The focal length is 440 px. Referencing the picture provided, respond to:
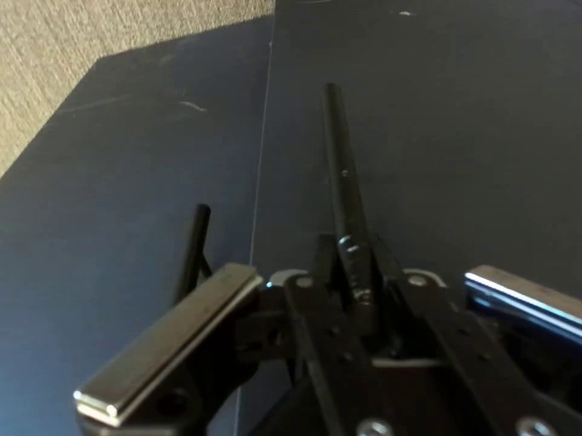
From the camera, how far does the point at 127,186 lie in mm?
423

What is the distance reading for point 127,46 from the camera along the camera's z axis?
2.891ft

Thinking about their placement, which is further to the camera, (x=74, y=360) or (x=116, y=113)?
(x=116, y=113)

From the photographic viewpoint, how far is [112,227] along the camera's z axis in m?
0.374

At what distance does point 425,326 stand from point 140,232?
30.0 centimetres

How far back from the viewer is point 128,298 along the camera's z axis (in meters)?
0.305

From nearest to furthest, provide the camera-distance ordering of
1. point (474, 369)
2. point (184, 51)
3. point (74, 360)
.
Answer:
point (474, 369), point (74, 360), point (184, 51)

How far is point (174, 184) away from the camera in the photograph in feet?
1.341

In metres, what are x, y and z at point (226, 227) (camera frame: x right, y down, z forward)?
(-0.050, 0.008, 0.341)

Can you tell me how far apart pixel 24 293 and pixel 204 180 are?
0.170 meters

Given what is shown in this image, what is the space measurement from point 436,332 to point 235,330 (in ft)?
0.166

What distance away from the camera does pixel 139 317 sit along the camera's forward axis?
28.9 centimetres

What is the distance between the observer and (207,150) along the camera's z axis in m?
0.445

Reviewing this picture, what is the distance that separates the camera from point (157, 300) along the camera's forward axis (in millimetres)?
297

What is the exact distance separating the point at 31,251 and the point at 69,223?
3.8 centimetres

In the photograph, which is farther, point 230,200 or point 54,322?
point 230,200

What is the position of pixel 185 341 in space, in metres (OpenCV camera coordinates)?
(-0.024, 0.028, 0.100)
